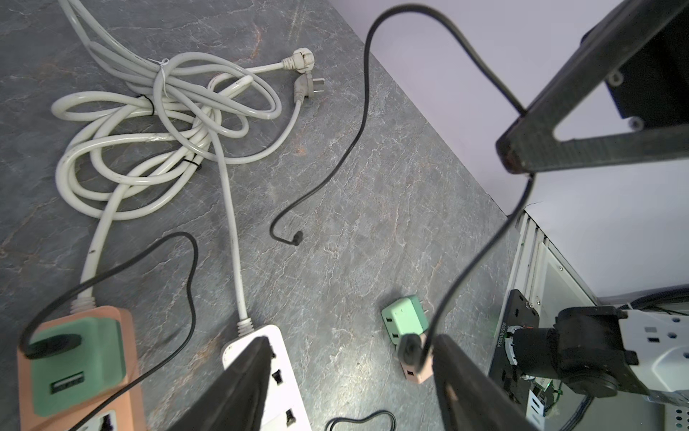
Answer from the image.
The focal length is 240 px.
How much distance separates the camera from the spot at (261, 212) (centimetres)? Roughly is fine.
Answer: Approx. 28 centimetres
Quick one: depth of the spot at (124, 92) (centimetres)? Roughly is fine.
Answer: Approx. 26 centimetres
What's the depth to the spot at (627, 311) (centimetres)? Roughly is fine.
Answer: Approx. 27 centimetres
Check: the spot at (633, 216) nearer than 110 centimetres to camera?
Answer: Yes
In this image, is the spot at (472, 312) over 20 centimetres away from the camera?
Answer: Yes
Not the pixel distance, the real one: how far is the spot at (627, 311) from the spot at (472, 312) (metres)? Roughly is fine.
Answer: Approx. 0.17 metres
